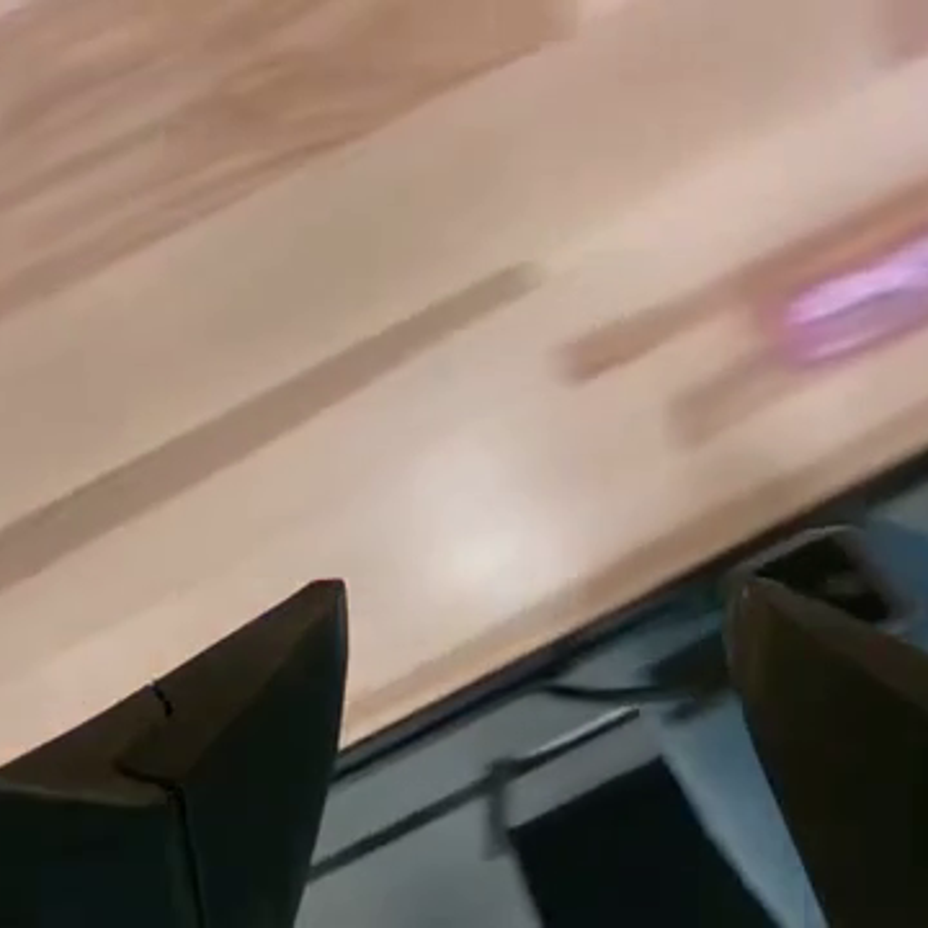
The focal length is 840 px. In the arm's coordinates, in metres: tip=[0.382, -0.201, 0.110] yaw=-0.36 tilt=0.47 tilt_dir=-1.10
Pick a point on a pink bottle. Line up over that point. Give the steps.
Pink bottle: at (890, 279)
Where the gripper would land: (339, 283)
Gap right in the image ≈ 0.153 m
Gap up in the image ≈ -0.018 m
Image right, in the arm's axes = (cos(yaw), sin(yaw)) = (cos(-0.36), sin(-0.36)) = (0.936, -0.352)
Image up, in the arm's axes = (-sin(yaw), cos(yaw)) = (0.352, 0.936)
Move = gap right × image right + gap up × image up = 0.153 × (0.936, -0.352) + (-0.018) × (0.352, 0.936) = (0.137, -0.071) m
New position = tip + move = (0.382, -0.201) + (0.137, -0.071) = (0.519, -0.272) m
Length of the move = √(0.137² + (-0.071)²) = 0.154 m
Lined up to begin with (within 0.02 m)? 0.154 ≥ 0.02, so no
